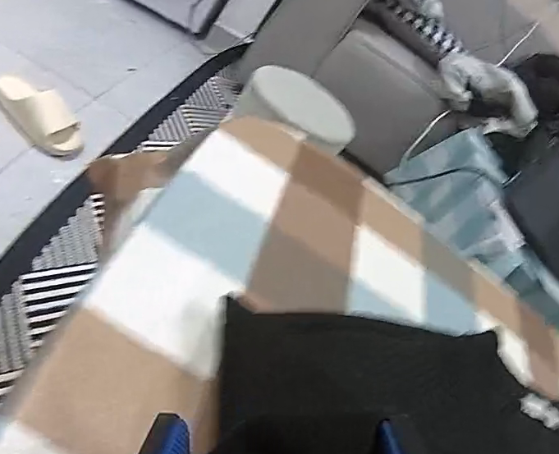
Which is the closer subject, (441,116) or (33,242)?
(33,242)

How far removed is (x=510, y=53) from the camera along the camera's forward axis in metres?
1.92

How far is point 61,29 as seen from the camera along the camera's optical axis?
4.355 feet

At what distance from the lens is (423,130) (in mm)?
1462

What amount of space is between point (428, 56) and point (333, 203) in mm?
1319

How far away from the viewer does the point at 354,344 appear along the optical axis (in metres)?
0.28

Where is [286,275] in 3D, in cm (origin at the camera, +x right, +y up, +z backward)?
(0.4, -2.9, -30.4)

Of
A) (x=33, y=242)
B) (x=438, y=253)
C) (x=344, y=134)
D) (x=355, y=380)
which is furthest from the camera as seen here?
(x=344, y=134)

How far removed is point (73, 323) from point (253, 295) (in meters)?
0.10

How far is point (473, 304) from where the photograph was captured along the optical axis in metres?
0.42

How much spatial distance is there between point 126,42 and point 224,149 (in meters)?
1.29

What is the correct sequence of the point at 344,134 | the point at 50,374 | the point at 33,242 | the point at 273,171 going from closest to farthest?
the point at 50,374, the point at 273,171, the point at 33,242, the point at 344,134

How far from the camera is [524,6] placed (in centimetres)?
200.1

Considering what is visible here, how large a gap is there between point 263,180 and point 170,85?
3.774 ft

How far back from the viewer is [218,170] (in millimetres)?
340

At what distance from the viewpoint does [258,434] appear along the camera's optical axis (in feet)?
0.59

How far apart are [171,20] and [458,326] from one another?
1.64 metres

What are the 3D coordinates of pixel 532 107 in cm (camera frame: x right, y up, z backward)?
(76.0, 38.4, -138.1)

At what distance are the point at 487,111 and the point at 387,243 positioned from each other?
47.38 inches

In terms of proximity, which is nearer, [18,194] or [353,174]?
[353,174]

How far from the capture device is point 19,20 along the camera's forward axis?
4.087 ft

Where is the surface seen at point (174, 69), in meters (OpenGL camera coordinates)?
(-0.317, 0.488, -1.479)

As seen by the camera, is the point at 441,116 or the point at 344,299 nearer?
the point at 344,299
